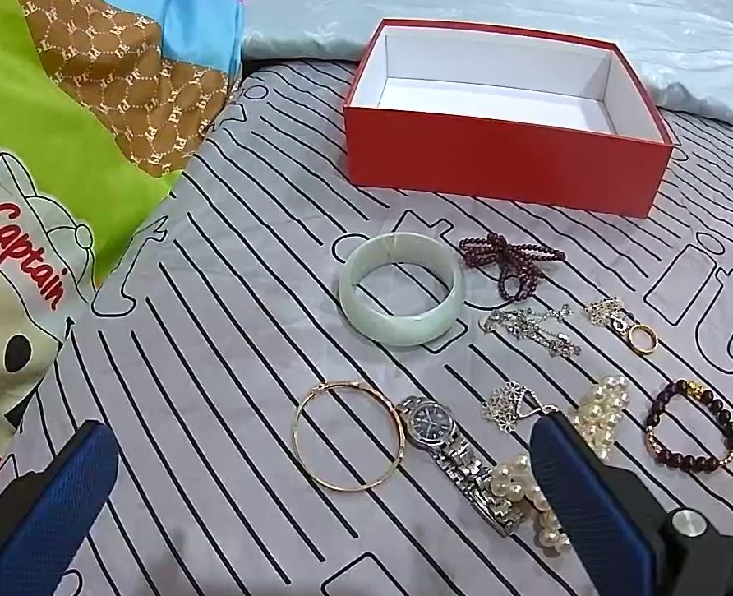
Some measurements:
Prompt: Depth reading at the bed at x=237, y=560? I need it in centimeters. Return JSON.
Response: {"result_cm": 20.4}

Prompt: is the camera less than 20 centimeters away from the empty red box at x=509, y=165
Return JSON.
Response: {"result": false}

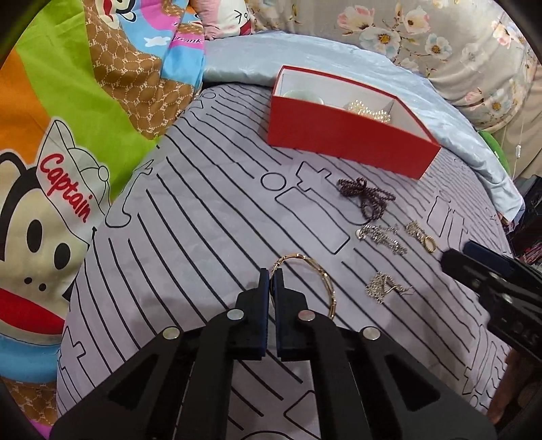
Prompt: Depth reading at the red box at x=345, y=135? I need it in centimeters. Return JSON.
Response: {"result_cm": 21.4}

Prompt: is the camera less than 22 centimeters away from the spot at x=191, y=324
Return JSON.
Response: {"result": true}

